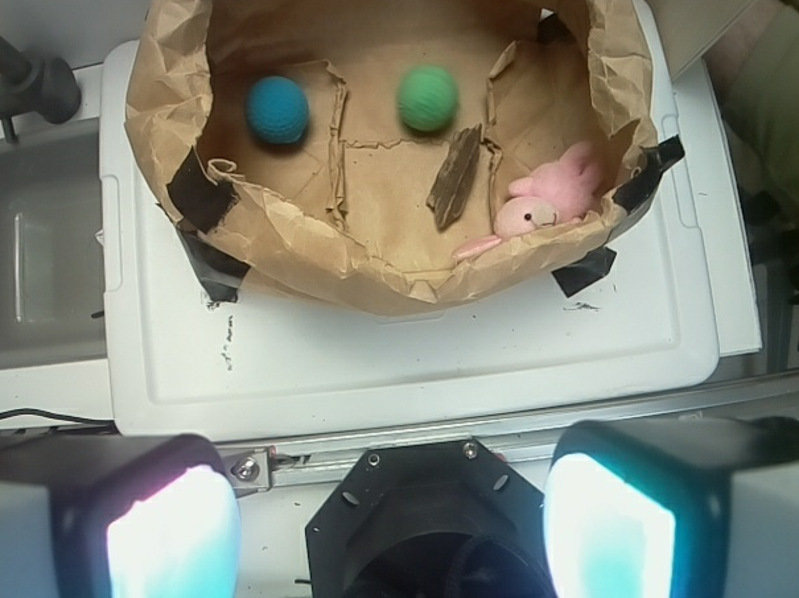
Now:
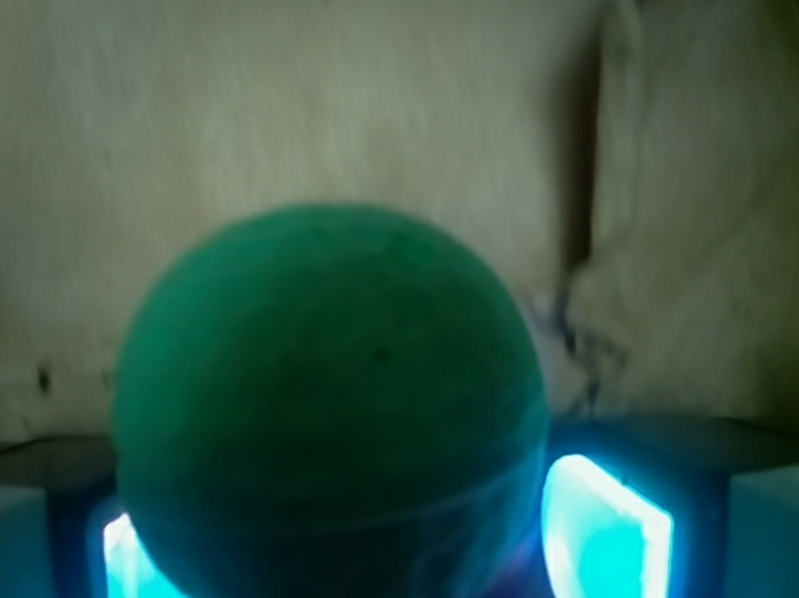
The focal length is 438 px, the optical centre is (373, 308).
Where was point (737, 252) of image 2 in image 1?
[528, 130]
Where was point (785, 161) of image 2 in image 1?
[542, 110]
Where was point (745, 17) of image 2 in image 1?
[529, 79]
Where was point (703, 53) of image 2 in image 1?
[516, 88]
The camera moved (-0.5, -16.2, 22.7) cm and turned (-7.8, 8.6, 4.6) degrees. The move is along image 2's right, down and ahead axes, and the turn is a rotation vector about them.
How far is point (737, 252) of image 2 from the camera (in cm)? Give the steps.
In image 1: (528, 130)
Lens distortion: too large to triangulate
Depth by eye: about 6.3 cm
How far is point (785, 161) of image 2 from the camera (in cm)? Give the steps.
In image 1: (542, 110)
Lens distortion: too large to triangulate
Depth by eye: about 6.2 cm
